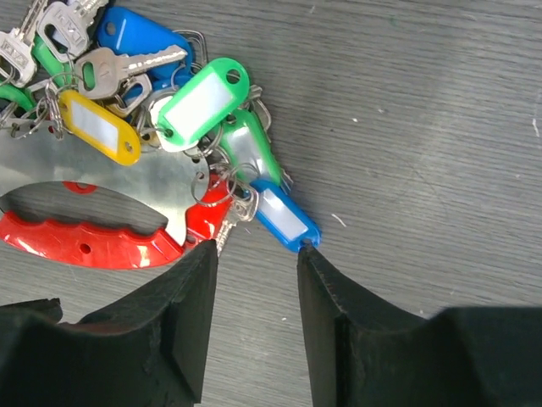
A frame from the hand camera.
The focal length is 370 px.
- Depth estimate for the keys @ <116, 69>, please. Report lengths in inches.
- Roughly 6.5 in from the viewpoint.
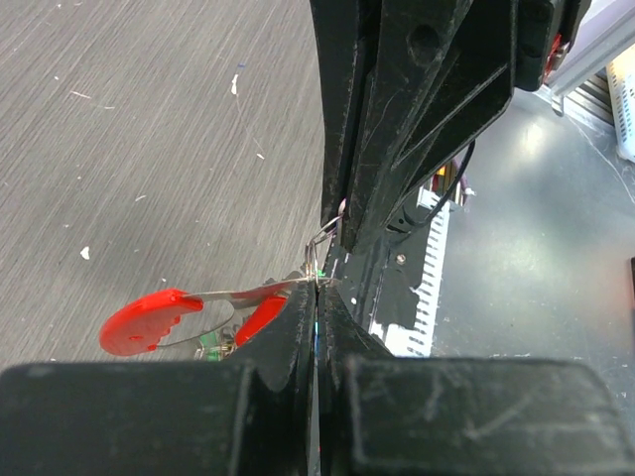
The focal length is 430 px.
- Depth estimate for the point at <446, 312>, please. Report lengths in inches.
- Roughly 17.6 in from the viewpoint.
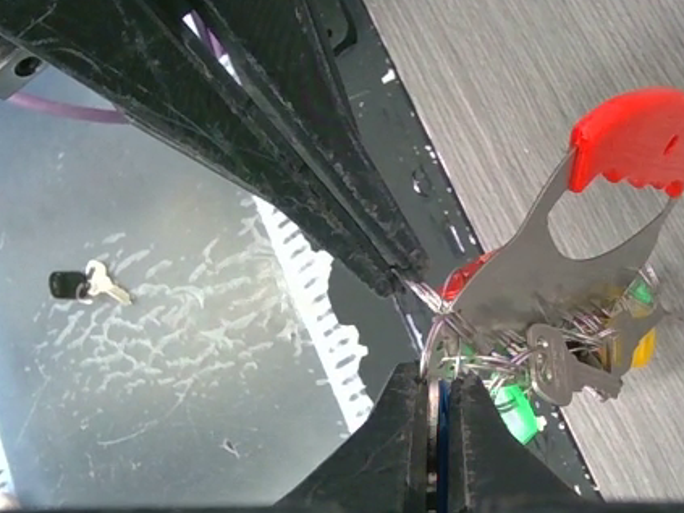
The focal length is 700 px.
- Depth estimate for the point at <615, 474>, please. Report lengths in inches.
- Roughly 13.1 in from the viewpoint.
